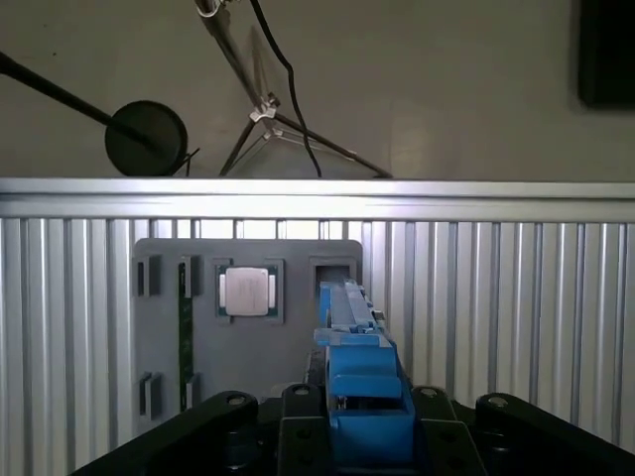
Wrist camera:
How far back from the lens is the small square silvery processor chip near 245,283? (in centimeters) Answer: About 34.1 cm
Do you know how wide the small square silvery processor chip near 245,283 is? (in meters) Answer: About 0.037 m
